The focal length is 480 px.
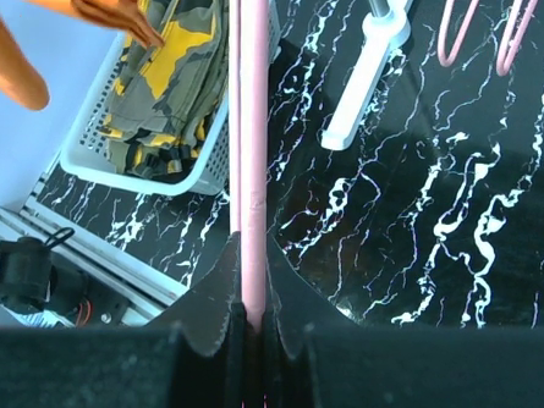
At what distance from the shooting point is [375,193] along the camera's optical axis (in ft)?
1.835

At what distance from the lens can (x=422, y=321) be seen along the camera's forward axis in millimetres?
489

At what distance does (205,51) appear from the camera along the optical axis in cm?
60.8

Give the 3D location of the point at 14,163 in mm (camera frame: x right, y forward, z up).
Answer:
(-486, 881, 77)

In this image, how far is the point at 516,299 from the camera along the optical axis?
45.9 cm

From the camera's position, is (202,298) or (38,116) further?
(38,116)

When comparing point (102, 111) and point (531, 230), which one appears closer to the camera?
point (531, 230)

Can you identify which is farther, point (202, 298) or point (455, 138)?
point (455, 138)

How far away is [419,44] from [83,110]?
482mm

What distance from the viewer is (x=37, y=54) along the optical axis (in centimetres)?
85.0

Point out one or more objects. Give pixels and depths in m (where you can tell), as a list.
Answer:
- hanger (254, 125)
- camouflage trousers (163, 64): 0.677 m

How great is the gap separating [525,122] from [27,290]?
0.602 m

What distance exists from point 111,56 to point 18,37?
23.6 centimetres

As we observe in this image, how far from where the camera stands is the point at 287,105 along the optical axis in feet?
2.178

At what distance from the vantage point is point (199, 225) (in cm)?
65.6

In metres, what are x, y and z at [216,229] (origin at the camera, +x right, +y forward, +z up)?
(-0.074, 0.641, -0.033)

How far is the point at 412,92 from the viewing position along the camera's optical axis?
585 millimetres

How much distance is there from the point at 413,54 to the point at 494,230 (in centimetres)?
25.0
